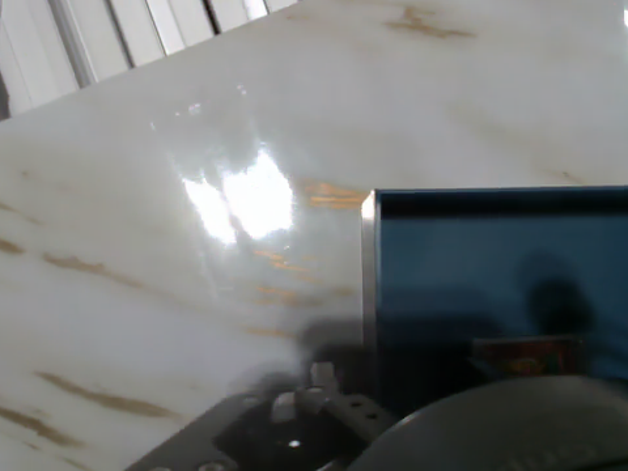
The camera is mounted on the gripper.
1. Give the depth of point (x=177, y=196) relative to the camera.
29.7 cm
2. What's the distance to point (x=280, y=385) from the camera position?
29.8 cm
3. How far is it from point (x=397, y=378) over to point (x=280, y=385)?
5.8 cm
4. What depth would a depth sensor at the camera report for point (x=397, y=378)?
29.4 cm
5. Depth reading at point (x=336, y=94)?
30.2 cm
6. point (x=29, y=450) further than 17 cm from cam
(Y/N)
Y
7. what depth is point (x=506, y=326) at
29.7 cm
